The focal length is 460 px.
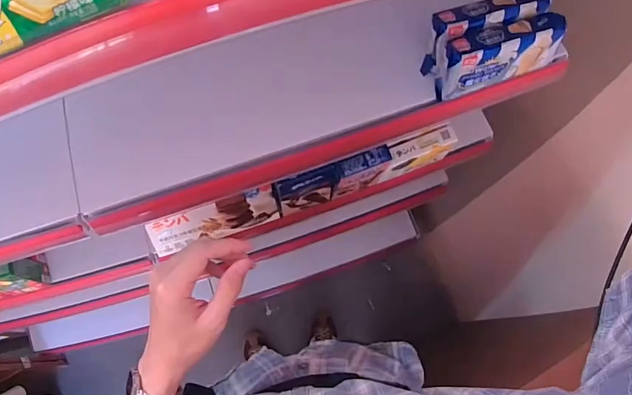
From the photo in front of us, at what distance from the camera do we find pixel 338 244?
1.449 meters

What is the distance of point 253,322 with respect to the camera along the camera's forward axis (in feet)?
5.056

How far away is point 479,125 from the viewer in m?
0.832

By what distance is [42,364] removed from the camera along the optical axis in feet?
4.554

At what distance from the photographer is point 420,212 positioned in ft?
5.041

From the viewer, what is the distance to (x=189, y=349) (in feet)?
1.174

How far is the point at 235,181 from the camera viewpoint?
52.5cm

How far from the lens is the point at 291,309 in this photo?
5.046 ft

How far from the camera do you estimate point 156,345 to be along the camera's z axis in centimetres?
36.3
